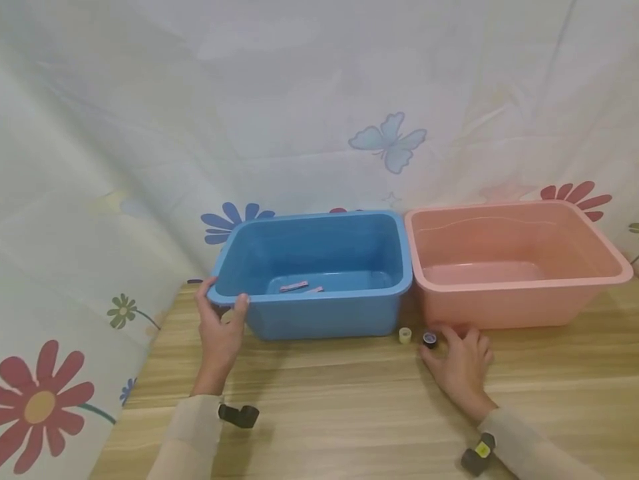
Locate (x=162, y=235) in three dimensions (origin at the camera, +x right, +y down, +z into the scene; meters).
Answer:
(-0.312, -0.009, 0.689)

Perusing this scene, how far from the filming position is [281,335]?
626 millimetres

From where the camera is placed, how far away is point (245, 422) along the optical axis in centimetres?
46.3

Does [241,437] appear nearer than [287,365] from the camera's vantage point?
Yes

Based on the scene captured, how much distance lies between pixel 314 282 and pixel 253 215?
0.726 feet

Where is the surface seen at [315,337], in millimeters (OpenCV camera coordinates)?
(-8, 210, 635)

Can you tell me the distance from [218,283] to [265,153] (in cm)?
25.1

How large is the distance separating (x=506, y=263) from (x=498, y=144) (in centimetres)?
30.0

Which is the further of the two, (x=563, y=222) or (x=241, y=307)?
(x=563, y=222)

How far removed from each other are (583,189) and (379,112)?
16.67 inches

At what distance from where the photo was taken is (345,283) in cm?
74.7

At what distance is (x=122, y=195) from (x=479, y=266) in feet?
2.363

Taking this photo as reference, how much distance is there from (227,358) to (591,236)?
0.631 meters

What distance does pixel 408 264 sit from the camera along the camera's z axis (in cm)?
51.8

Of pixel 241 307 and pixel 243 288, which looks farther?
pixel 243 288

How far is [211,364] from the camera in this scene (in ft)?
1.594

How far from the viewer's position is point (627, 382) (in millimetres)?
460

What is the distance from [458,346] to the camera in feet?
1.651

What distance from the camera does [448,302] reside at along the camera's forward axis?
21.36 inches

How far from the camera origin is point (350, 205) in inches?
25.00

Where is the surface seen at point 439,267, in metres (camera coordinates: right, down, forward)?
(0.274, 0.069, 0.719)
